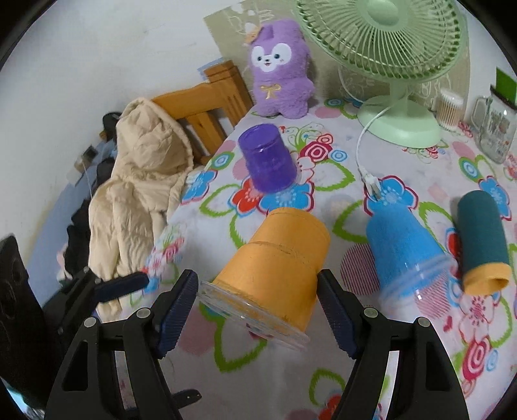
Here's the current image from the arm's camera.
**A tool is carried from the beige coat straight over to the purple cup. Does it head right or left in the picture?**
right

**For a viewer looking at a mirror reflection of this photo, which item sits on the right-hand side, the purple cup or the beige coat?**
the beige coat

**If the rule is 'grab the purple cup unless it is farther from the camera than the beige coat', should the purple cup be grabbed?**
yes

